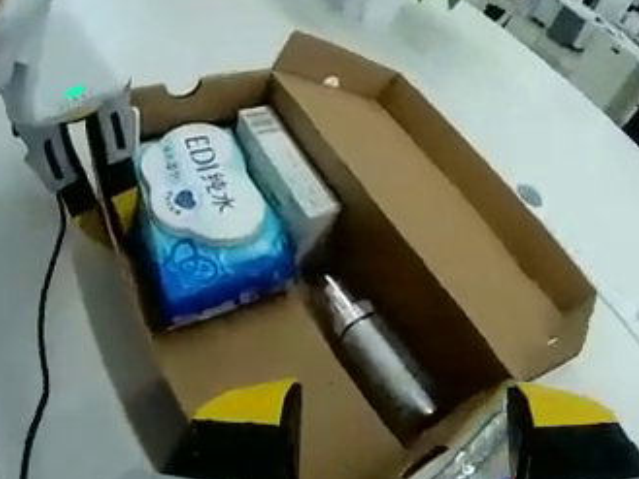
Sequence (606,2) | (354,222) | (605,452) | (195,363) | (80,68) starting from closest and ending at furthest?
(605,452)
(80,68)
(195,363)
(354,222)
(606,2)

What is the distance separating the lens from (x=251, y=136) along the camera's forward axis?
0.30 metres

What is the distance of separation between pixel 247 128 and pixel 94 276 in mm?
159

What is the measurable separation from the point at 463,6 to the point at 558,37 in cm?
325.0

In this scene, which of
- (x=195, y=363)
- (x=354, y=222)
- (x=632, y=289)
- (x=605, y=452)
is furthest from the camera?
(x=632, y=289)

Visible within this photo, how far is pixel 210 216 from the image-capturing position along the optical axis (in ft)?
0.81

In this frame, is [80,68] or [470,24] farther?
[470,24]

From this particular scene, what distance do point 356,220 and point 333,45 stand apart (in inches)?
6.58

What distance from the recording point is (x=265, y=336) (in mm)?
270

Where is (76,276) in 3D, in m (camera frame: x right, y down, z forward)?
(-0.176, 0.029, 0.256)

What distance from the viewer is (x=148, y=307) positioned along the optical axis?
25.7 centimetres

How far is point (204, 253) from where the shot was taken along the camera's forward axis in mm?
240

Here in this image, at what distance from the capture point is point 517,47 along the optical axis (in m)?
0.86

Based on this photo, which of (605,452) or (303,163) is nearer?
(605,452)

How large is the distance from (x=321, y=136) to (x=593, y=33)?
10.388 feet

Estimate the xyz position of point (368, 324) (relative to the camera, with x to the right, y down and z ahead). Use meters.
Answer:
(0.031, 0.056, 0.264)

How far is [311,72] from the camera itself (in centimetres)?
33.6

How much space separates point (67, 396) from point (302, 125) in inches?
9.81

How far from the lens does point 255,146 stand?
0.973ft

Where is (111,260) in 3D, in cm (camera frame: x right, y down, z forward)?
(-15.3, 1.8, 27.2)

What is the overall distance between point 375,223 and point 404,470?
0.480 ft

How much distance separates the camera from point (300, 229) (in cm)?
27.6
